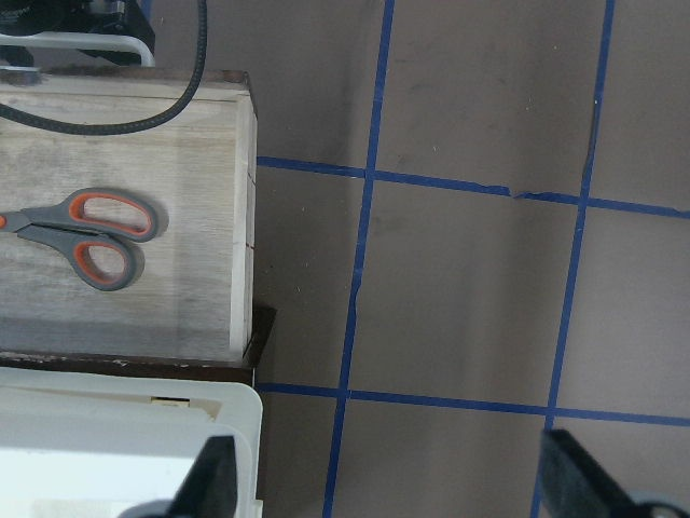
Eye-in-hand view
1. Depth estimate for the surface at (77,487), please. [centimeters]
22.2
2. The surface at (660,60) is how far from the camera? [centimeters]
54.1
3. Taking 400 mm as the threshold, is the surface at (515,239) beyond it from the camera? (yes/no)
Yes.
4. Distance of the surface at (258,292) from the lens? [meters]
0.531
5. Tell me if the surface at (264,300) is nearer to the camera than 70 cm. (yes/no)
Yes.
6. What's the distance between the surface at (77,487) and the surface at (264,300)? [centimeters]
31.7
